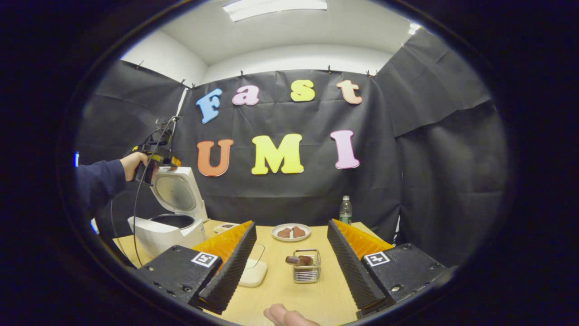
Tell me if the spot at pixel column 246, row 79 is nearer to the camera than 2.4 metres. yes
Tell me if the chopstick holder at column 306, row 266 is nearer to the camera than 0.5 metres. yes
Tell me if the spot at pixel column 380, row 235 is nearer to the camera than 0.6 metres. no
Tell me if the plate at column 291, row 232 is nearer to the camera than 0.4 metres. no
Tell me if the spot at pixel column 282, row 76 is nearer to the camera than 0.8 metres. no
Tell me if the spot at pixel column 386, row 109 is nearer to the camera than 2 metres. yes
